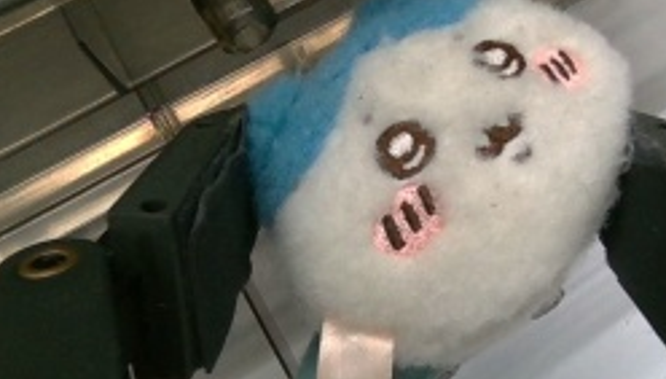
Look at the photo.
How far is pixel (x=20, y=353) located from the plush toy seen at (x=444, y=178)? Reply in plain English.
My estimate is 0.047 m.
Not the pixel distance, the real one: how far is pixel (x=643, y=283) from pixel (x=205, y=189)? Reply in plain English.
That's roughly 0.061 m.
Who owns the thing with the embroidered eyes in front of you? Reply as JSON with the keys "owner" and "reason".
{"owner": null, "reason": "The photo doesn't show who owns it."}
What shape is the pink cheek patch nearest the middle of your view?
Roughly oval
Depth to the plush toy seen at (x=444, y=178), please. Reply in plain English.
It's roughly 0.071 m from the lens.
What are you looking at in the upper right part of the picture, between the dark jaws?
A white and blue plush toy
